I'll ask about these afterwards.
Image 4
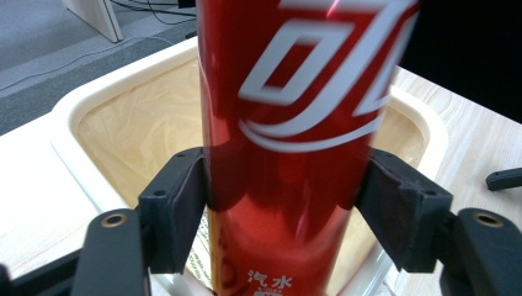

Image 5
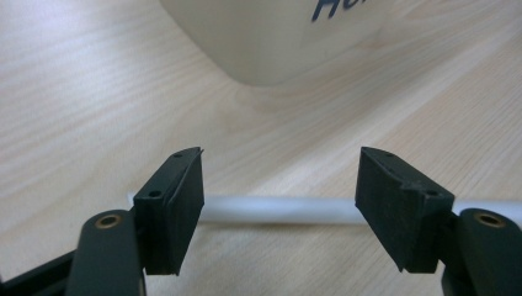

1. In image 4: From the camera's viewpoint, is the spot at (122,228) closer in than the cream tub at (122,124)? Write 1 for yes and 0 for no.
1
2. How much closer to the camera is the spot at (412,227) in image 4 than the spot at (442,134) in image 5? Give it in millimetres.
89 millimeters
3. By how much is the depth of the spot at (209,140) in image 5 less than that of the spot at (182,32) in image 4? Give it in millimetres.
1385 millimeters
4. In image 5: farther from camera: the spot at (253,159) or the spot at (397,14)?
the spot at (397,14)
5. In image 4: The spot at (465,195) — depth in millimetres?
about 295 millimeters
